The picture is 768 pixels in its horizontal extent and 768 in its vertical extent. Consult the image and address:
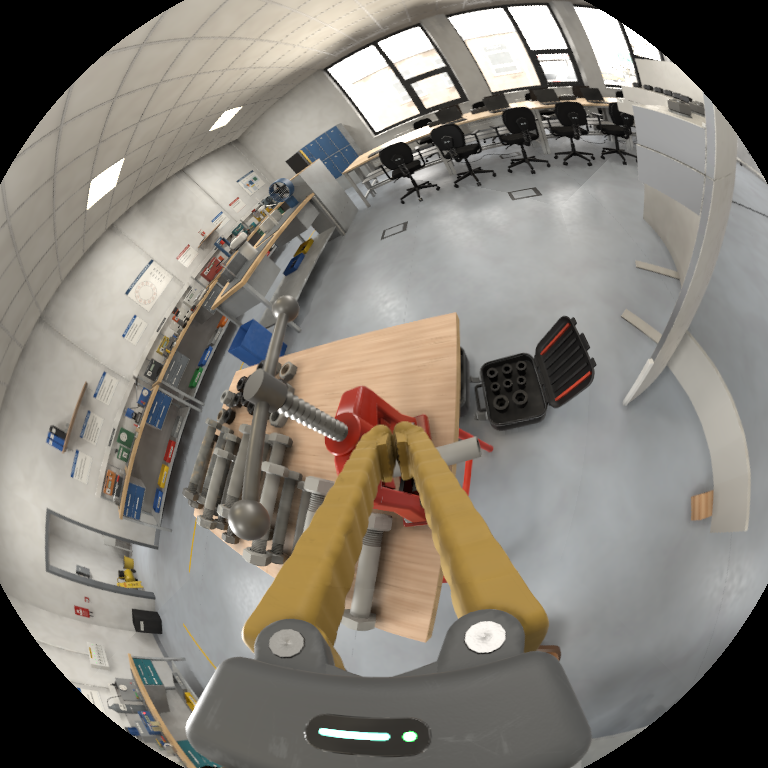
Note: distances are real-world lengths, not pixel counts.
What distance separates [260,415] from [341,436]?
4.28 inches

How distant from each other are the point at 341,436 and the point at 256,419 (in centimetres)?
11.1

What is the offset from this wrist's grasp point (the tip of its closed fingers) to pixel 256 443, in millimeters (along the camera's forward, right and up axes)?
(-46, -107, 10)

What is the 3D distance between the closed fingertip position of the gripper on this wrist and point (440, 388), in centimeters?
32.5

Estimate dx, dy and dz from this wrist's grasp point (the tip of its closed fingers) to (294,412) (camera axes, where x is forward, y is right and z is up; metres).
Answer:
(0.003, -0.092, 0.030)

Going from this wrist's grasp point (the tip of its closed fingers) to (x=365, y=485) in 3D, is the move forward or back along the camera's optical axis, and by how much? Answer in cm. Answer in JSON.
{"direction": "back", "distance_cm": 8.6}

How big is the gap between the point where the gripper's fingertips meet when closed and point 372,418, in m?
0.11

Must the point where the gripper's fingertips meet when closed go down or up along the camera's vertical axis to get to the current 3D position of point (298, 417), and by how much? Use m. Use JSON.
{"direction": "up", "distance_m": 0.024}

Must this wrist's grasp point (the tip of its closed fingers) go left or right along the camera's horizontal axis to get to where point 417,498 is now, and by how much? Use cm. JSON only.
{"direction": "right", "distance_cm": 4.3}

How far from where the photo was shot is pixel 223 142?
3.61 meters

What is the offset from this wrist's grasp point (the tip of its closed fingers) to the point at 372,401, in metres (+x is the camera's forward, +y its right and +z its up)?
(0.125, -0.025, 0.032)

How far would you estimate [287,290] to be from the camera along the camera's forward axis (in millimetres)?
2908

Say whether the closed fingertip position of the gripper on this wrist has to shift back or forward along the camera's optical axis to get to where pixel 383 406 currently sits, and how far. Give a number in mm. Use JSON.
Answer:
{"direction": "forward", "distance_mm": 156}

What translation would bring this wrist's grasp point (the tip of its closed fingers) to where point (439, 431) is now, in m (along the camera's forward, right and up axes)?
(0.261, 0.097, -0.035)

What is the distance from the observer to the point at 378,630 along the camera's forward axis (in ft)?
3.12

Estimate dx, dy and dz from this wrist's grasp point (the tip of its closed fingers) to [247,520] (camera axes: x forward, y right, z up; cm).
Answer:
(-8.6, -10.0, -3.5)

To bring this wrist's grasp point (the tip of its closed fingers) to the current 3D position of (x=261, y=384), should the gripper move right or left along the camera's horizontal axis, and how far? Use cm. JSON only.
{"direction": "left", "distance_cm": 10.8}

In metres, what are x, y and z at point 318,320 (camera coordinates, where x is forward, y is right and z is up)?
(2.575, -0.674, 0.654)

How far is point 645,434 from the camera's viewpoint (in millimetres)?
769

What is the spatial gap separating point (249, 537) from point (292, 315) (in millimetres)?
221
